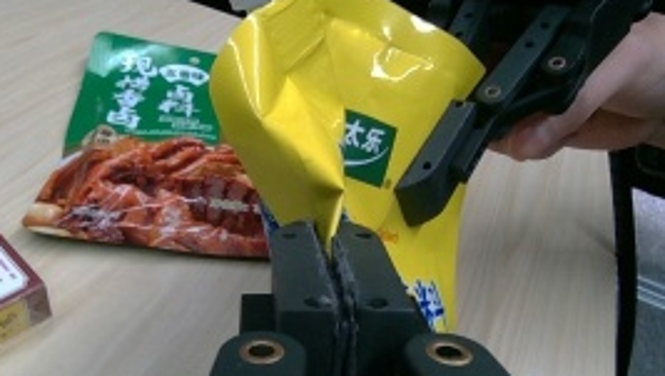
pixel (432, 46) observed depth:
181 mm
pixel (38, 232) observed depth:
281 mm
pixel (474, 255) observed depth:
342 mm
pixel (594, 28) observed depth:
198 mm
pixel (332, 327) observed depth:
78 mm
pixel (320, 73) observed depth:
154 mm
